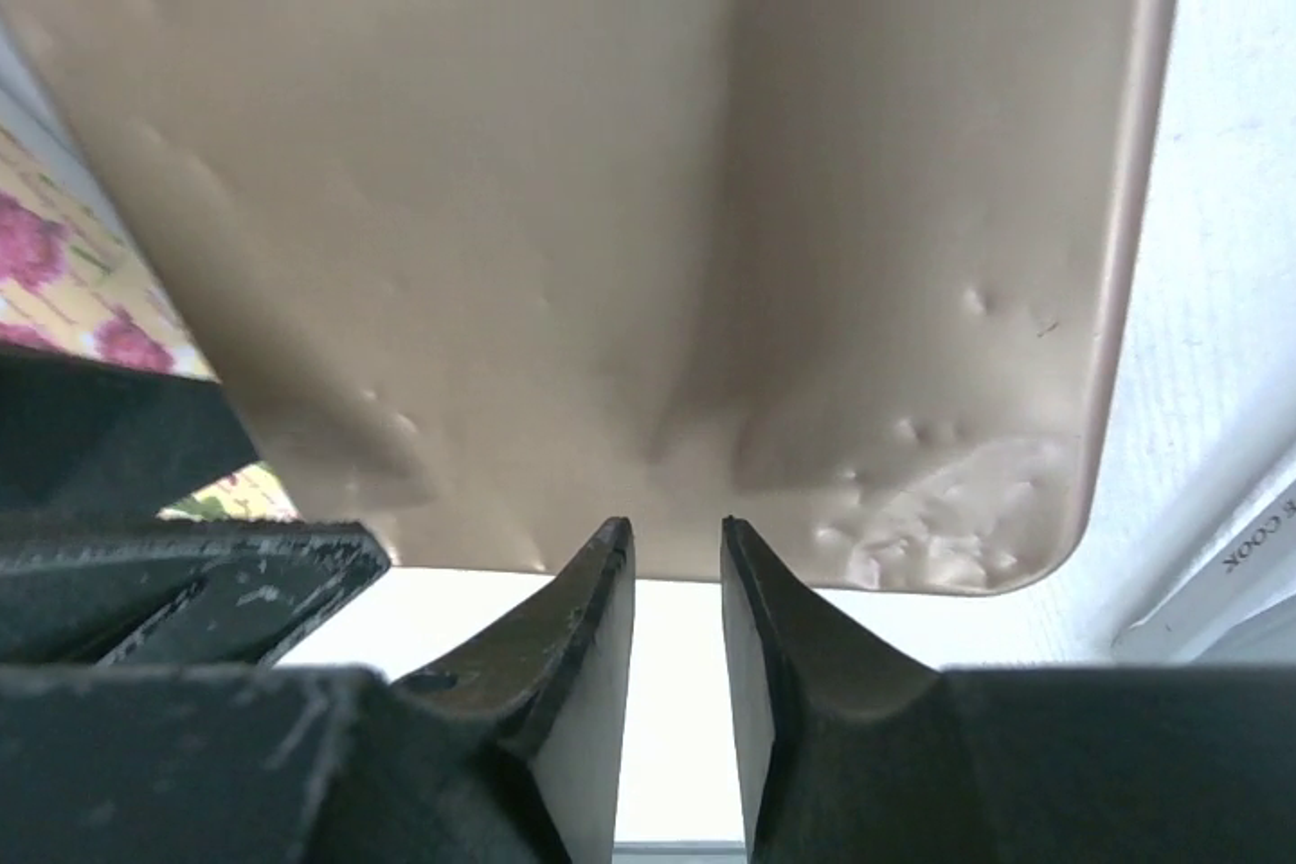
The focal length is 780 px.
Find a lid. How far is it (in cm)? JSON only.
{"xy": [659, 261], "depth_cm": 13.5}
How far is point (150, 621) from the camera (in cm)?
14.4
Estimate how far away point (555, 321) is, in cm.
14.7
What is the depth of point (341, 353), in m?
0.163
